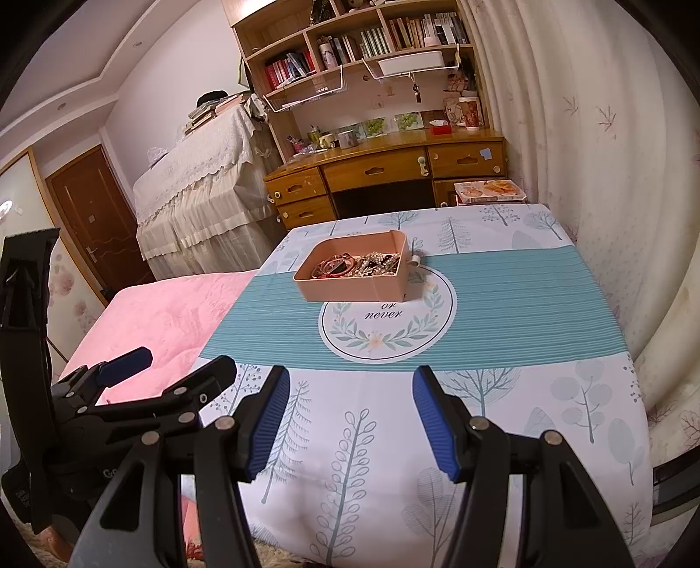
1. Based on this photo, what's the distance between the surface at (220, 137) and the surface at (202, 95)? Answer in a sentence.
I get 46.9 centimetres.
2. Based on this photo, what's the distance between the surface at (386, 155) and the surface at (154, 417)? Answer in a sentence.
I get 119.4 centimetres.
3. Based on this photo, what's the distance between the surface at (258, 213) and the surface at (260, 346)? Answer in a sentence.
I get 120.7 centimetres.
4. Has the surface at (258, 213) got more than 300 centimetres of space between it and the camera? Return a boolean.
false
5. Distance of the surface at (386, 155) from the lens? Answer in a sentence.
I'd estimate 103.5 centimetres.
